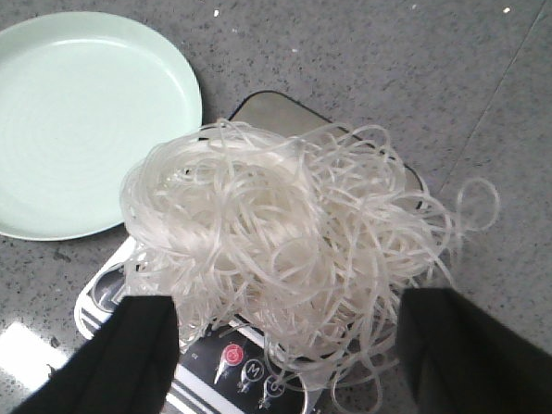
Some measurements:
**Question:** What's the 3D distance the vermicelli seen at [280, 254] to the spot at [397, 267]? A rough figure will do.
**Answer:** 6 centimeters

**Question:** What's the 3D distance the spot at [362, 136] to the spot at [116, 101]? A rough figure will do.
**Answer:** 19 centimeters

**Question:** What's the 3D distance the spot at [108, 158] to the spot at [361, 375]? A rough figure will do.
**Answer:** 23 centimeters

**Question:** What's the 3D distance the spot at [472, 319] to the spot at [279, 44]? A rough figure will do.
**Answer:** 33 centimeters

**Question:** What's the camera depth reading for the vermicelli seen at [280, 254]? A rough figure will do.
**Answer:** 21 centimeters

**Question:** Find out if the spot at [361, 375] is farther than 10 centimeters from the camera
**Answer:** yes

